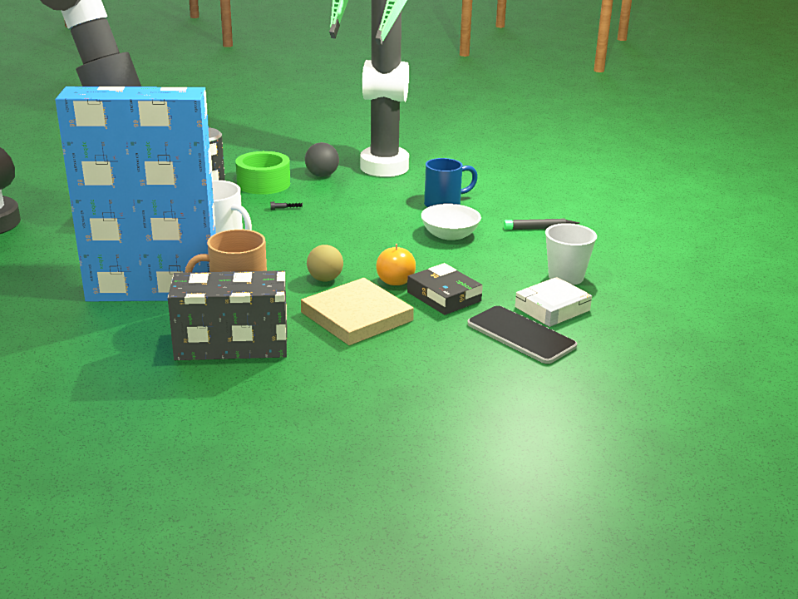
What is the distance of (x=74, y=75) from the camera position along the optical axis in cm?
248.9

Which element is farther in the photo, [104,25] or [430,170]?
[430,170]

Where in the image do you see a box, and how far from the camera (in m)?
(228, 314), 1.289 m

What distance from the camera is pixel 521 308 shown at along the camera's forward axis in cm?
145.6

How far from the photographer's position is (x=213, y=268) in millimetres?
1382

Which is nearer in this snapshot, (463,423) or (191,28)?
(463,423)

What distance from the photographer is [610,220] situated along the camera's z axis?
1.758m

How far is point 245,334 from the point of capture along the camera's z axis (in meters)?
1.306

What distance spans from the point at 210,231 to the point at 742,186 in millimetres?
1080

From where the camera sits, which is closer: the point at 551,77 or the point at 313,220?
the point at 313,220

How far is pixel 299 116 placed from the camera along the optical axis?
7.355 ft

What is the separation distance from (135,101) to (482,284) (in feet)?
1.833

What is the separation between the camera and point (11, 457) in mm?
1125

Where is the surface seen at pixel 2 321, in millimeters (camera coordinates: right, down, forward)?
(-566, 31, 1396)

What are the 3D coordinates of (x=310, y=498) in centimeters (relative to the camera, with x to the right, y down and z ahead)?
(-9.7, 21.9, 107.4)

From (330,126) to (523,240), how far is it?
68.2 cm

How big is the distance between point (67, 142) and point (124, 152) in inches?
2.98

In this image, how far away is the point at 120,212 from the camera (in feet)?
4.554
